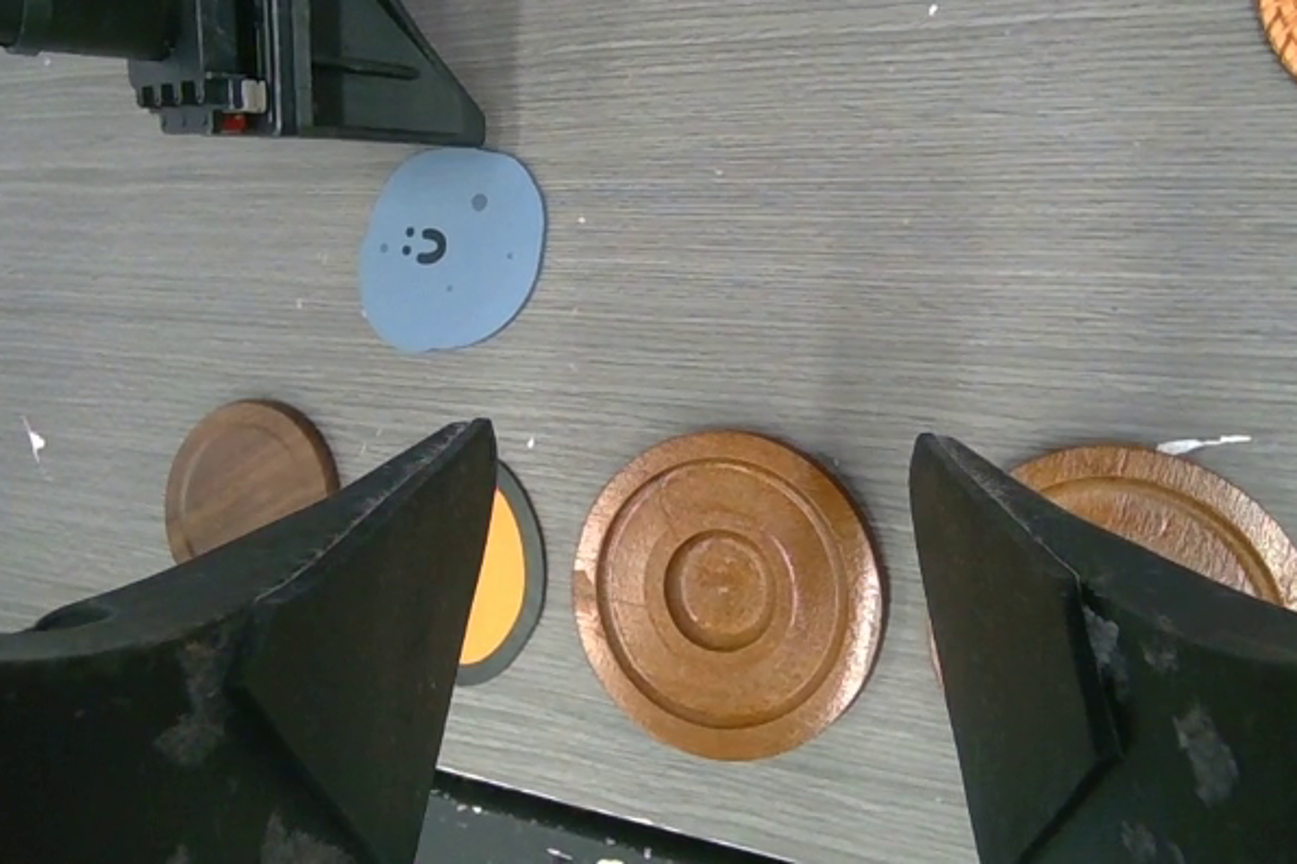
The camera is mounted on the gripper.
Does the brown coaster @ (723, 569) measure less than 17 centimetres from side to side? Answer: Yes.
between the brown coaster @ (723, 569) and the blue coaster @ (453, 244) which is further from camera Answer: The blue coaster.
